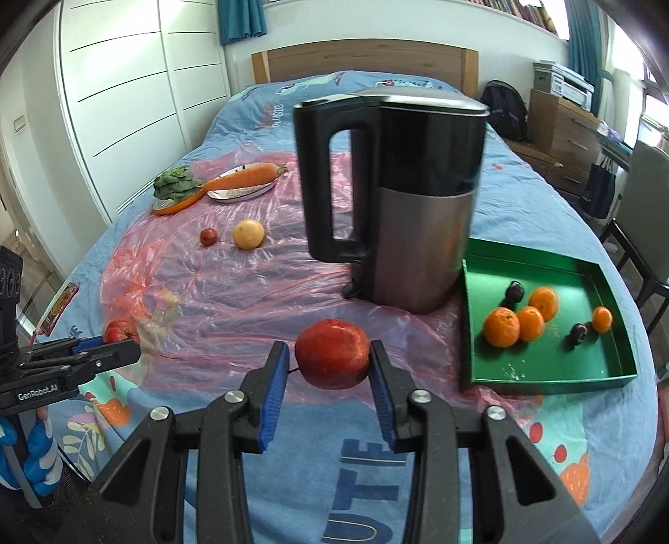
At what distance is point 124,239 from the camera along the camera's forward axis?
0.477 m

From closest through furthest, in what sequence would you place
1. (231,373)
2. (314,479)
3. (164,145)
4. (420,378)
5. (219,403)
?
(219,403) < (314,479) < (420,378) < (231,373) < (164,145)

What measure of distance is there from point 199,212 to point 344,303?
16.11 inches

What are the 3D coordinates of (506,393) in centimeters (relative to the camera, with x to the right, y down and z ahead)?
(18.4, 11.5, 19.9)

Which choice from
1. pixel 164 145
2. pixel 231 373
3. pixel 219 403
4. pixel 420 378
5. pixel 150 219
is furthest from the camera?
pixel 164 145

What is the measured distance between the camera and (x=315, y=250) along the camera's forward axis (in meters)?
0.236

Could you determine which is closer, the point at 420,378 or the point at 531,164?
the point at 420,378

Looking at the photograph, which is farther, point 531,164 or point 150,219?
point 531,164

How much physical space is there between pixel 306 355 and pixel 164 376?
258 millimetres

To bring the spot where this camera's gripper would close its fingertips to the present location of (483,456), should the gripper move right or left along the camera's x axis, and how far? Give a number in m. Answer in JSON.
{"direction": "right", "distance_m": 0.046}

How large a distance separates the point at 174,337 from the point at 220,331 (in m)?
0.074

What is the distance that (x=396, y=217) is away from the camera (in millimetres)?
221

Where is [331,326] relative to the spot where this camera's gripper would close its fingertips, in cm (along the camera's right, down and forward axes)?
(0.1, -1.7, -2.1)

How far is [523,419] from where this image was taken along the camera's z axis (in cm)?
17.4

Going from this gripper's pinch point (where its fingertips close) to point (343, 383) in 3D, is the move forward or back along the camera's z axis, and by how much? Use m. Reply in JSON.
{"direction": "back", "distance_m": 0.027}

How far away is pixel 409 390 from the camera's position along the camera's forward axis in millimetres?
82

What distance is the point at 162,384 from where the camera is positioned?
24.9 cm

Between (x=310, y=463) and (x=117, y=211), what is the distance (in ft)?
4.297

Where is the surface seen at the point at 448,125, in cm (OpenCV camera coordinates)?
(8.9, -11.4, 14.8)

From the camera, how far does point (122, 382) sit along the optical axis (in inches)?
9.55

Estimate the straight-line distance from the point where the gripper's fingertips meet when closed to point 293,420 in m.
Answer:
0.136

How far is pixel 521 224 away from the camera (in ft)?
1.277

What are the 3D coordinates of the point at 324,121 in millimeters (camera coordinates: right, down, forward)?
(-1, -108, 152)

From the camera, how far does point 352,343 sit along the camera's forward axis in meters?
0.101

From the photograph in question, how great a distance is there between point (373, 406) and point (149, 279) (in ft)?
1.348

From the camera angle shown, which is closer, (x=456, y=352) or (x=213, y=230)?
(x=456, y=352)

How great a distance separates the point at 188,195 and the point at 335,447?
0.647m
